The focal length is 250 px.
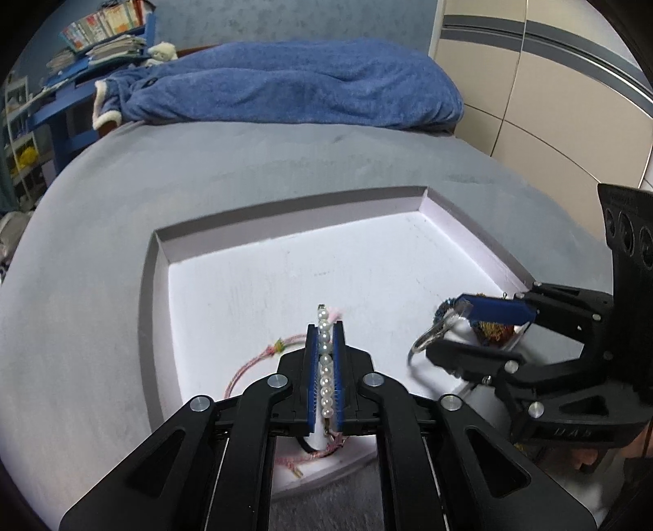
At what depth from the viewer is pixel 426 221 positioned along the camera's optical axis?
11.03 inches

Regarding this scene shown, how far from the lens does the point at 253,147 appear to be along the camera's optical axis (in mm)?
423

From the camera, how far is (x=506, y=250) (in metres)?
0.21

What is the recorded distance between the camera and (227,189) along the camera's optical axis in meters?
0.29

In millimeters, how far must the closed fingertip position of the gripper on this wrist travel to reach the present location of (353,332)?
38

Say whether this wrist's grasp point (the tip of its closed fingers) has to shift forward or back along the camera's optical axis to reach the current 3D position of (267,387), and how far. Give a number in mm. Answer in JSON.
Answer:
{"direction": "back", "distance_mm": 58}

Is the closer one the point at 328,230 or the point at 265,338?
the point at 265,338

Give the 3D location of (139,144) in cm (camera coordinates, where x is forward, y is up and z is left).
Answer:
(42.7, 30.6, 45.6)

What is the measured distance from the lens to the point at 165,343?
0.414 feet

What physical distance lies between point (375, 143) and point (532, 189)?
1.665 feet

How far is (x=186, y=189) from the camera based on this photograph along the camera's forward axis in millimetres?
284

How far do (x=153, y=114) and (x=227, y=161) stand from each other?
51.8cm

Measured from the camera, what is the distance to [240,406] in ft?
0.21

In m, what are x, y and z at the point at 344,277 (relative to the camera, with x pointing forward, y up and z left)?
(0.200, -0.005, -0.014)

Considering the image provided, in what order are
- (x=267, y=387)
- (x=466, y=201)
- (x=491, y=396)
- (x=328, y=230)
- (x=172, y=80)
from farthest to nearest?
(x=172, y=80) → (x=466, y=201) → (x=328, y=230) → (x=491, y=396) → (x=267, y=387)

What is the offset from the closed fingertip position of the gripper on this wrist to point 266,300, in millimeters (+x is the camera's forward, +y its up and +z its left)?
(43, 13, 42)

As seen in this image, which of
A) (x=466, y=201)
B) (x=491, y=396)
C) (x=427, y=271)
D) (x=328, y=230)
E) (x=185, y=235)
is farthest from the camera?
(x=466, y=201)

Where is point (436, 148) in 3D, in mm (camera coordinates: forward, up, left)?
(634, 363, -327)

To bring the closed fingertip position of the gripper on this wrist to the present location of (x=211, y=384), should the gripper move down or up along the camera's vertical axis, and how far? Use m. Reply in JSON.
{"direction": "down", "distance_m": 0.031}

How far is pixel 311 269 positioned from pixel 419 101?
2.830ft

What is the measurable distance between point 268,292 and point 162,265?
8.9 cm

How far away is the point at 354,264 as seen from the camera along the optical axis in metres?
0.21

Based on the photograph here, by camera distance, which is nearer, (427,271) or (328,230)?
(427,271)

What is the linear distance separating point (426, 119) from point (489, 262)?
77.9cm

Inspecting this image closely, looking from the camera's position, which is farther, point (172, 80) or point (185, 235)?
point (172, 80)

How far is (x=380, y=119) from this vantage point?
750 millimetres

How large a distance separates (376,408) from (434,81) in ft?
3.53
